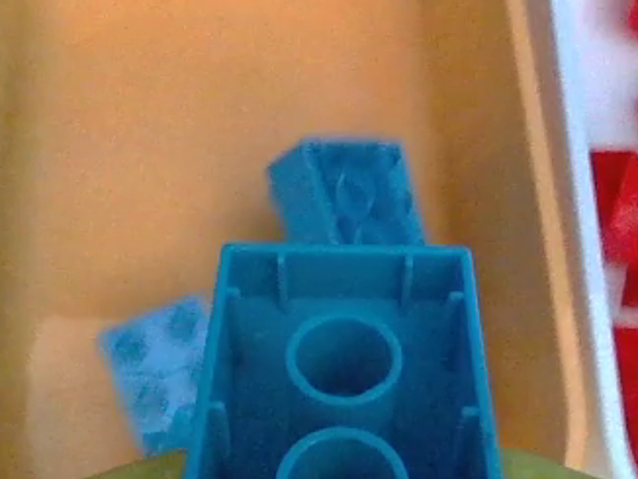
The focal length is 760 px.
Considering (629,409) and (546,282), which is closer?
(546,282)

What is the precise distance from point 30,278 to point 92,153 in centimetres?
4.6

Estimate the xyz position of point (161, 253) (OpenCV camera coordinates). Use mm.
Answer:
(-51, 4, 248)

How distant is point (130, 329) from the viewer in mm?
222

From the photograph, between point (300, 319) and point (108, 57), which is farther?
point (108, 57)

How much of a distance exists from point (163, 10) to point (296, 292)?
0.199m

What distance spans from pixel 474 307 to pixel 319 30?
8.21 inches

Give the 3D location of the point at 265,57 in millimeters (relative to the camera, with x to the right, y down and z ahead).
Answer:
(-19, -66, 273)

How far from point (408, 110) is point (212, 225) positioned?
83mm

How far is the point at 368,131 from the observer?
271 millimetres

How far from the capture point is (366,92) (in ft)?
0.903

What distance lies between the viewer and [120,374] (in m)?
0.218

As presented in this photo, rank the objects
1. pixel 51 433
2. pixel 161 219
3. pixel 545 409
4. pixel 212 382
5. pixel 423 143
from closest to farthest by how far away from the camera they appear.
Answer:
pixel 212 382 → pixel 545 409 → pixel 51 433 → pixel 161 219 → pixel 423 143

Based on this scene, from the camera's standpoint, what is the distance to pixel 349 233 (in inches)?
8.24

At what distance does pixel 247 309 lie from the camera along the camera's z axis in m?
0.099

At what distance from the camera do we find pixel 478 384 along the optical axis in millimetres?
83

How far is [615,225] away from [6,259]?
193 mm

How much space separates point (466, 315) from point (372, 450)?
0.064 feet

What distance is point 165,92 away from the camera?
0.860 feet

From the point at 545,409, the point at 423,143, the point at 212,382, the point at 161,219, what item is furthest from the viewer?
the point at 423,143

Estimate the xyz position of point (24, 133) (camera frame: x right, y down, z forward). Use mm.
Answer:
(-93, -33, 239)

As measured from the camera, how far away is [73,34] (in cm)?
26.0

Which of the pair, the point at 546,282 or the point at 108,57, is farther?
the point at 108,57
